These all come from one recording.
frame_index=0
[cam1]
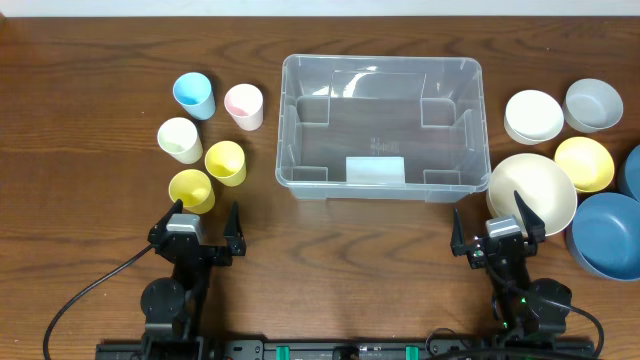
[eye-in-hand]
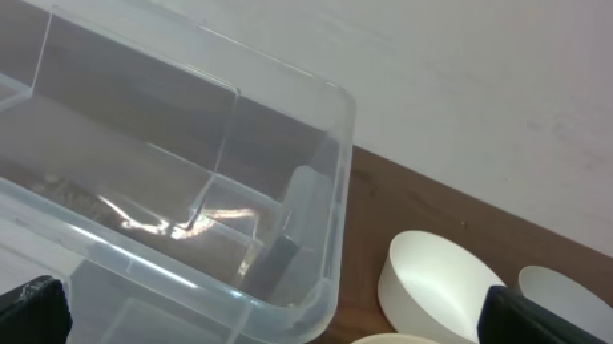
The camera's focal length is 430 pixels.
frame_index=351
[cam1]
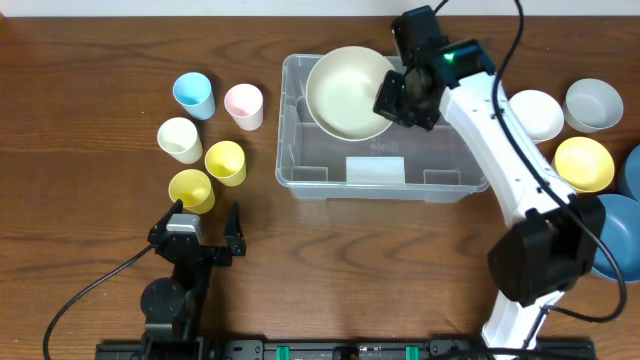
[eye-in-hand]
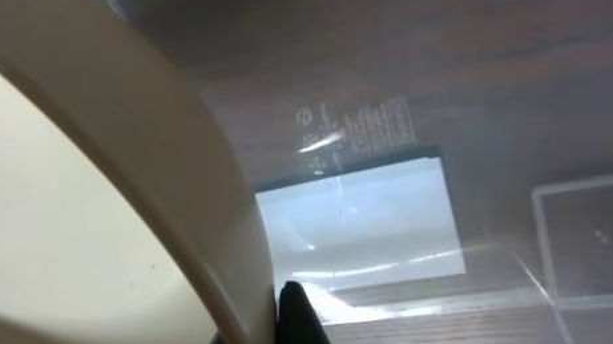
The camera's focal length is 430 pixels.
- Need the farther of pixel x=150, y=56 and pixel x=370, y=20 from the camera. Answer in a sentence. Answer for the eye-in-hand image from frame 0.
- Depth comparison of pixel x=150, y=56 and pixel x=370, y=20: the farther is pixel x=370, y=20.
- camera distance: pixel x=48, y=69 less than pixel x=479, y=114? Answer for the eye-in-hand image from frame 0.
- yes
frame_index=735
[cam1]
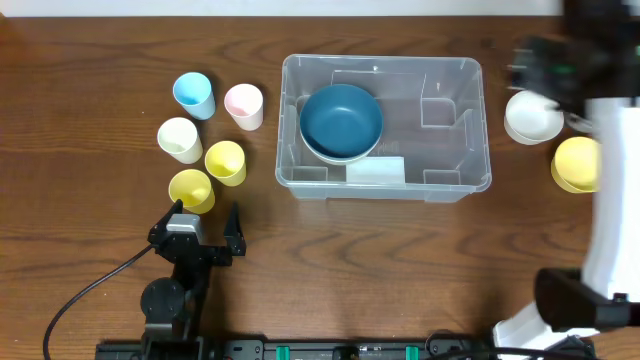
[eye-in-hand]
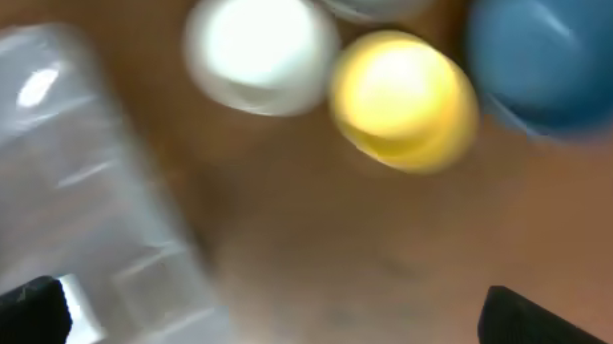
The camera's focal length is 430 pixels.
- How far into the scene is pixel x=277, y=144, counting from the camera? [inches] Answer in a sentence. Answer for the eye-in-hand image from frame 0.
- Relative to the camera, pixel x=277, y=144 sits at a depth of 15in.
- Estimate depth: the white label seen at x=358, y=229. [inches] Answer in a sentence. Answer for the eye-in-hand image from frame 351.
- The z-distance from the camera to the white label seen at x=358, y=229 is 10in.
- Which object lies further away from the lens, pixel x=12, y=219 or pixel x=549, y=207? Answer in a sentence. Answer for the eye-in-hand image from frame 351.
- From the camera's viewpoint, the farther of pixel x=12, y=219 and pixel x=549, y=207 is pixel x=549, y=207.
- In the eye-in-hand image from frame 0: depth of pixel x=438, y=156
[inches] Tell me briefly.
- The estimated depth of pixel x=438, y=156 from the camera is 24in.
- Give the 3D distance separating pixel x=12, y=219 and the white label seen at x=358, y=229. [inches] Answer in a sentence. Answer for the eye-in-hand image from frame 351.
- In the real scene, pixel x=12, y=219 and the white label seen at x=358, y=229 are separated by 7in, point to point.
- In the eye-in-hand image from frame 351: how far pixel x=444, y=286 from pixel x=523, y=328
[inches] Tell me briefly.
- The real-world distance between pixel x=444, y=286 and pixel x=523, y=328 is approximately 2in.
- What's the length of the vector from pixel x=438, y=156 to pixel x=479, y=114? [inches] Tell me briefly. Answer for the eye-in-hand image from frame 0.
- The straight-line distance between pixel x=438, y=156 and pixel x=479, y=114 is 3in.
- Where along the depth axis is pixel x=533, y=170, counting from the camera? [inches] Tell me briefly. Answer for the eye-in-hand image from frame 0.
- Pixel x=533, y=170 lies at roughly 24in from the camera.
